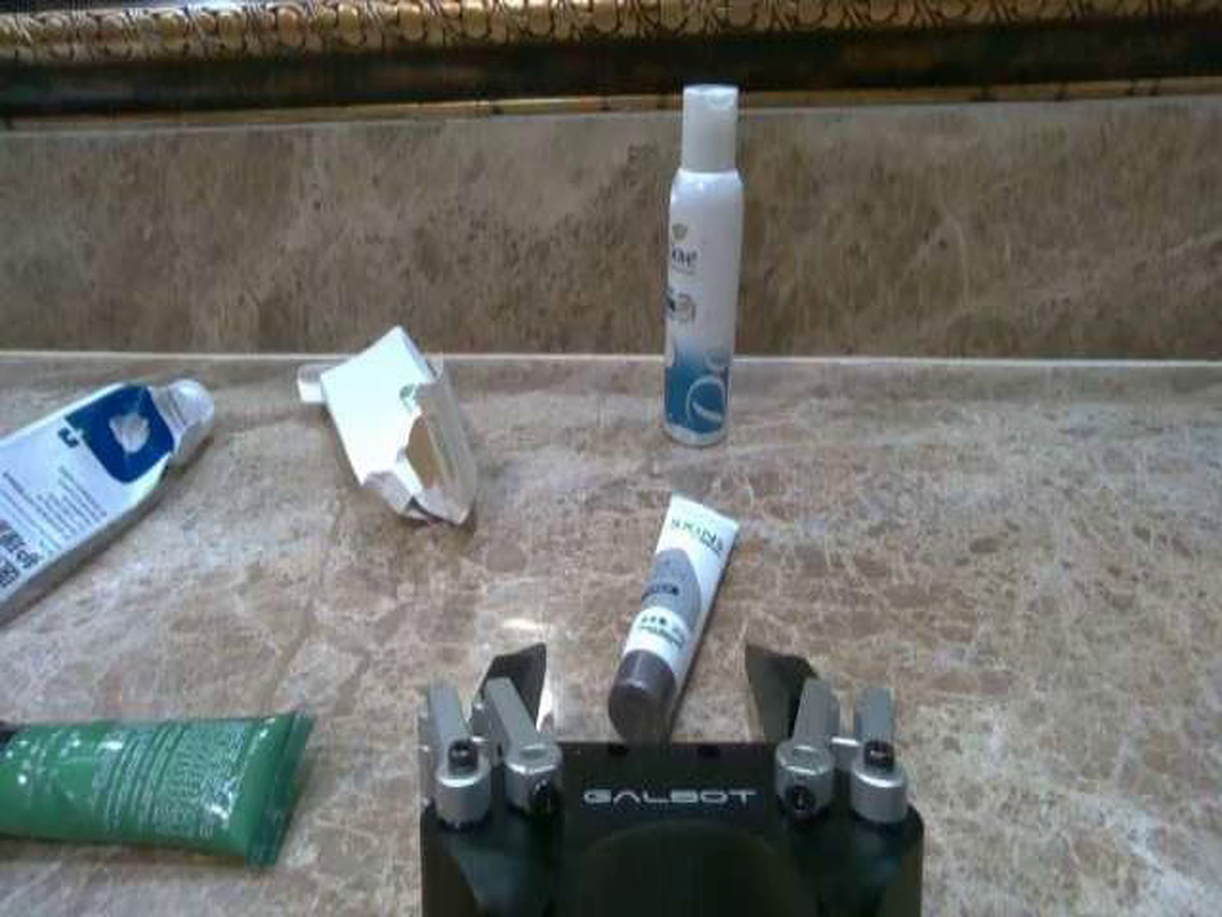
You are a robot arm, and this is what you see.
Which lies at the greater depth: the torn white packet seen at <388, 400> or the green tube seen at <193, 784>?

torn white packet

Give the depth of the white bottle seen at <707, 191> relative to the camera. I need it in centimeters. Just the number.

30.7

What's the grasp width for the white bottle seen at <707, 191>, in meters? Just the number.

0.036

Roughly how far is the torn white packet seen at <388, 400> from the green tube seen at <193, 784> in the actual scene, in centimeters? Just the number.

17.6

